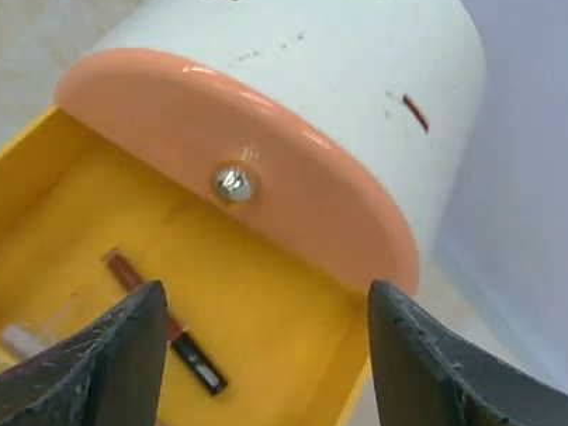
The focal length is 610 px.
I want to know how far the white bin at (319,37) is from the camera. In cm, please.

approx. 29.0 centimeters

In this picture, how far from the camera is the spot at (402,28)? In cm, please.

approx. 32.0 centimeters

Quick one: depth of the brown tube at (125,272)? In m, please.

approx. 0.363 meters

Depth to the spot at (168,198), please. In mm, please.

approx. 399 millimeters

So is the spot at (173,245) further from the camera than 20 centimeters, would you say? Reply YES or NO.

YES

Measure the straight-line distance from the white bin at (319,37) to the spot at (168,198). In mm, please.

approx. 161 millimeters

